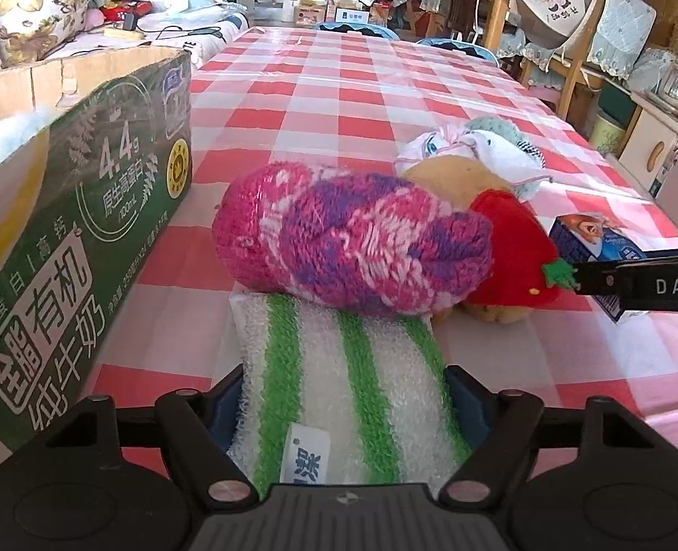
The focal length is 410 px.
What's the depth of the surface at x=178, y=276 in this frame, in inches?
approximately 8.1in
how far away is the green milk carton box from the camera in this shot
(in inches)
Not visible? Then just say absent.
approximately 5.3in
Give a pixel on the red strawberry plush, and its distance along the optical axis in inches. Not visible? Then just say absent.
x=516, y=266, 6.8in
Give me the depth of the surface at x=653, y=62. (in inches)
approximately 47.5in
Where in the image do you see the green-striped white towel, and how far from the camera (in inches)? Not visible? Then just say absent.
x=340, y=387, 5.4in
